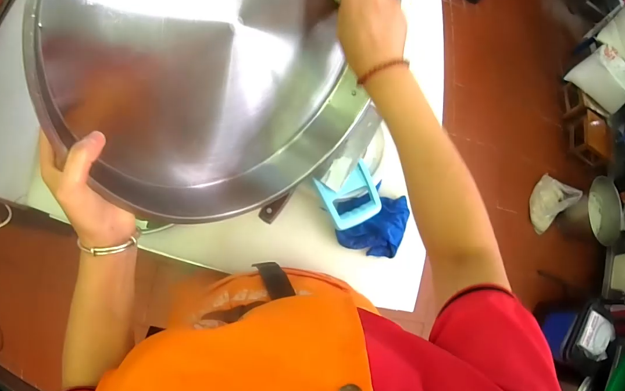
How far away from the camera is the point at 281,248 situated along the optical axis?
2.183 ft

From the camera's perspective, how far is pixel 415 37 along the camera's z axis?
81.3cm

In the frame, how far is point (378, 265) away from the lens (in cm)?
68.1

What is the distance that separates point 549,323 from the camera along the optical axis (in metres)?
1.388

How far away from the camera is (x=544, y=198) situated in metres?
1.524

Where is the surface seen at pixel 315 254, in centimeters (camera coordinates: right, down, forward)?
(0.7, 11.0, 67.0)

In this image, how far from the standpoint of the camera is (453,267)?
36.0cm

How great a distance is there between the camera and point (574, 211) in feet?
5.014

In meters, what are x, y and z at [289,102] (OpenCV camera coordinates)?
(-0.029, -0.122, 0.460)

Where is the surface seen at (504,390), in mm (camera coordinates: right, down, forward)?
(144, 137, 200)

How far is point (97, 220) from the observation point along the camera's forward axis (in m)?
0.255

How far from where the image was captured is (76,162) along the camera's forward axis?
23.0 cm
